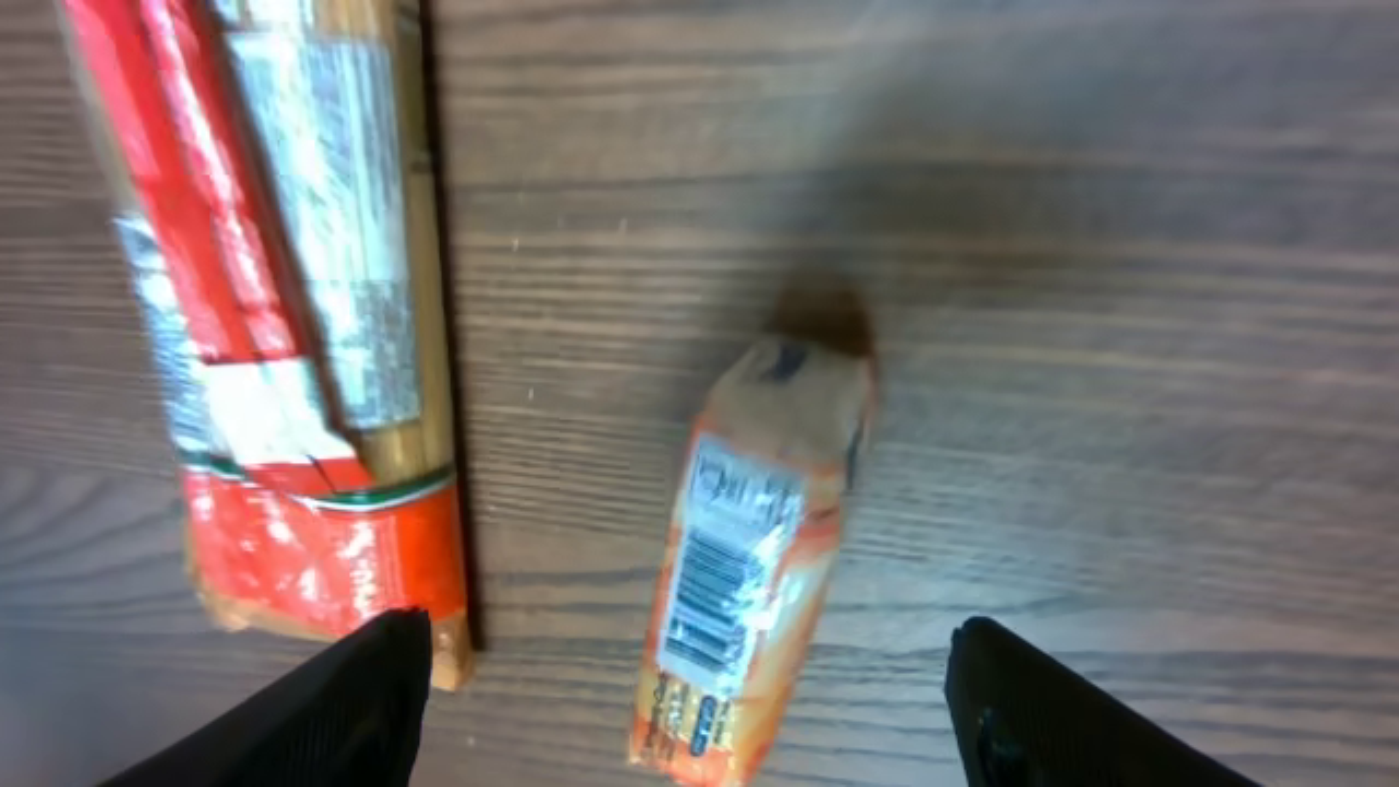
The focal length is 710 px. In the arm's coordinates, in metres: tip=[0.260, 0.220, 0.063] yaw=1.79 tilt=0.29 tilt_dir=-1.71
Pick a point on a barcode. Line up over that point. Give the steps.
Barcode: at (704, 591)
Going straight down, the gripper lands at: (725, 573)
Offset right in the image ≈ -0.003 m
Offset up in the image ≈ -0.004 m
Image right, in the arm's axes = (cos(yaw), sin(yaw)) = (cos(1.79), sin(1.79)) = (-0.217, 0.976)
Image up, in the arm's axes = (-sin(yaw), cos(yaw)) = (-0.976, -0.217)
Move = offset right × image right + offset up × image up = -0.003 × (-0.217, 0.976) + (-0.004) × (-0.976, -0.217) = (0.005, -0.002) m
Goal = tip + move = (0.260, 0.220) + (0.005, -0.002) = (0.265, 0.218) m
Length of the move = √(0.005² + (-0.002)²) = 0.005 m
Already lined up (within 0.02 m)? 0.005 < 0.02, so yes
